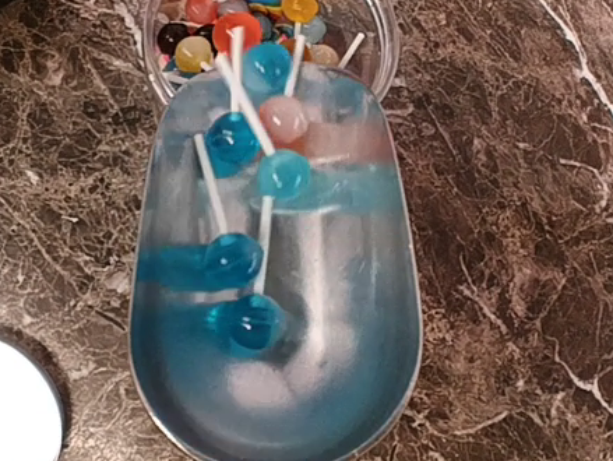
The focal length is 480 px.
Query: Is the point at (203, 13) or the point at (186, 119) the nearer one?
Result: the point at (186, 119)
Query: Give the 3D distance separating the point at (203, 13) and the point at (472, 415). In inches, please.
Result: approximately 10.4 inches
Query: Now find how far the point at (116, 224) is from the point at (189, 150). In inches, please.
Result: approximately 4.9 inches
Query: The point at (279, 217) to the point at (469, 375), how far in inches?
Result: approximately 8.3 inches
